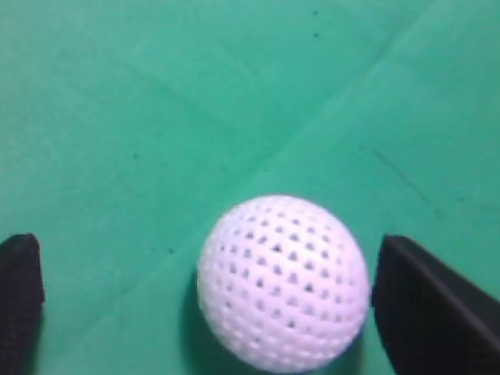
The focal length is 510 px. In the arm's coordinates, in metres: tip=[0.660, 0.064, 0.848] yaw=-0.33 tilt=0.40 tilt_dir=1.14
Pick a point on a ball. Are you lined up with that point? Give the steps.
Ball: at (283, 283)
Spot straight below the gripper: (212, 273)
Gap right in the image ≈ 0.015 m
Gap up in the image ≈ 0.001 m
Image right, in the arm's axes = (cos(yaw), sin(yaw)) = (cos(-0.33), sin(-0.33)) = (0.946, -0.324)
Image up, in the arm's axes = (-sin(yaw), cos(yaw)) = (0.324, 0.946)
Move = gap right × image right + gap up × image up = 0.015 × (0.946, -0.324) + 0.001 × (0.324, 0.946) = (0.015, -0.004) m
Goal = tip + move = (0.660, 0.064) + (0.015, -0.004) = (0.675, 0.060) m
Length of the move = √(0.015² + (-0.004)²) = 0.016 m
Lined up (within 0.02 m)? 0.016 < 0.02, so yes
